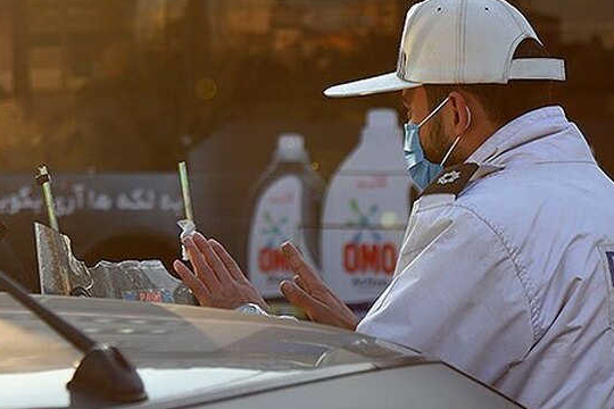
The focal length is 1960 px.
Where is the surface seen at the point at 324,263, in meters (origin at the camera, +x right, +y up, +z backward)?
(0.11, -0.36, -11.89)

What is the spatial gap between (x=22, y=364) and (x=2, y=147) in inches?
452

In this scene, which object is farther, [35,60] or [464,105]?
[35,60]

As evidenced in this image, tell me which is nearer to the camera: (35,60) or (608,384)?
(608,384)

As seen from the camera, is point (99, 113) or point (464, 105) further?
point (99, 113)

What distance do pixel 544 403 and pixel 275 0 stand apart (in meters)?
9.26

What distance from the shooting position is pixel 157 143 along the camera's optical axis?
12620 millimetres

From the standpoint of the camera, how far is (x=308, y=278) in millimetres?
3490

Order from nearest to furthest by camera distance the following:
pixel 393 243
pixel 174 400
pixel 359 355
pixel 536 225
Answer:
pixel 174 400
pixel 359 355
pixel 536 225
pixel 393 243

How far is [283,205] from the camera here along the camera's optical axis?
12143 mm

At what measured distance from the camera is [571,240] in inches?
126

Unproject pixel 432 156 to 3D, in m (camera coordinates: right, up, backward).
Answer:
(0.23, 0.09, -3.57)

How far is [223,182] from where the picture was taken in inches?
487

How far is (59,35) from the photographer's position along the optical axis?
13.1 meters

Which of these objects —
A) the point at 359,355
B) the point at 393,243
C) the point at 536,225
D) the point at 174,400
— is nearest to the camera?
the point at 174,400

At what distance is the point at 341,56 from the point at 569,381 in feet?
29.4

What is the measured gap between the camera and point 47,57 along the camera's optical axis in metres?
13.0

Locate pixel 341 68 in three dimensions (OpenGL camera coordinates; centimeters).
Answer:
(21, 84, -1206)

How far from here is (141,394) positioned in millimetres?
1747

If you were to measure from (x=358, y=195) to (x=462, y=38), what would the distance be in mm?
8415

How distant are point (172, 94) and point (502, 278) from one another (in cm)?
960

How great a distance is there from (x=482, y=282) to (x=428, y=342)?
0.13 metres

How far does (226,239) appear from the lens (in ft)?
40.4
